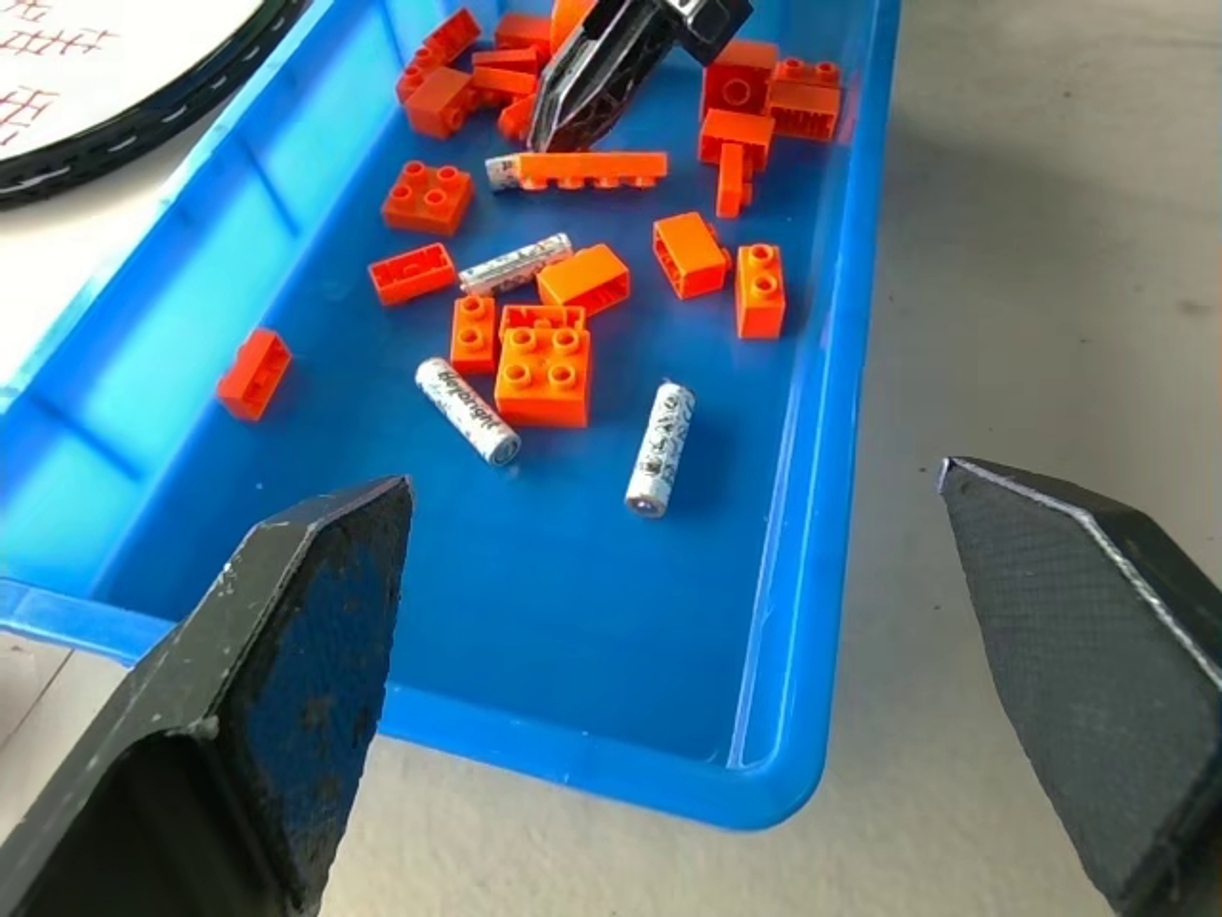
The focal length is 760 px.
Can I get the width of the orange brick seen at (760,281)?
16 millimeters

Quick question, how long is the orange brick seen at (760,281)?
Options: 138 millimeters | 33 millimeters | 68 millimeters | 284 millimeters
33 millimeters

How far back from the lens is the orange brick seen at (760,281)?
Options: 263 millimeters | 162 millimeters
263 millimeters

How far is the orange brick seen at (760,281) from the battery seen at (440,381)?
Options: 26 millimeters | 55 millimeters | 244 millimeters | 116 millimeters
116 millimeters

